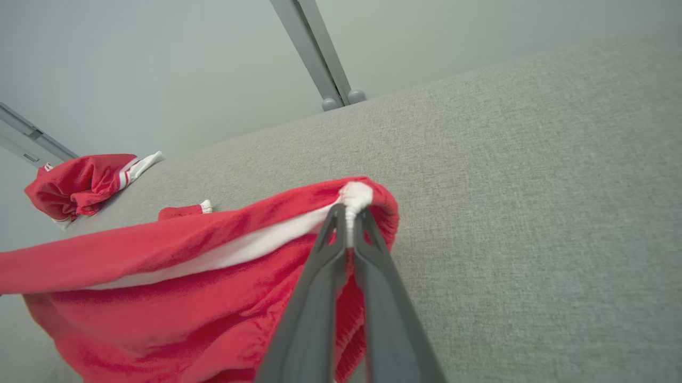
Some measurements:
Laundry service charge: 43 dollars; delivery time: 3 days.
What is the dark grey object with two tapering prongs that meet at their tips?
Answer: It is a gripper.
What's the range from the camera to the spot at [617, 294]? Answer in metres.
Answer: approx. 0.120 m
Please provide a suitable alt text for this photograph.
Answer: A robotic or hand-held gripper pinches the edge of a red and white cloth item above a grey surface.
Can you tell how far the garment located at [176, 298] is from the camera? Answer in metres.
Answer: approx. 0.143 m
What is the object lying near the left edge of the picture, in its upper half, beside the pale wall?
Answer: It is a crumpled piece of red fabric with white trim.
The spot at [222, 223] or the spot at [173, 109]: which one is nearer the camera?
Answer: the spot at [222, 223]
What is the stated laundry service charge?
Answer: The stated laundry service charge is 43 dollars.
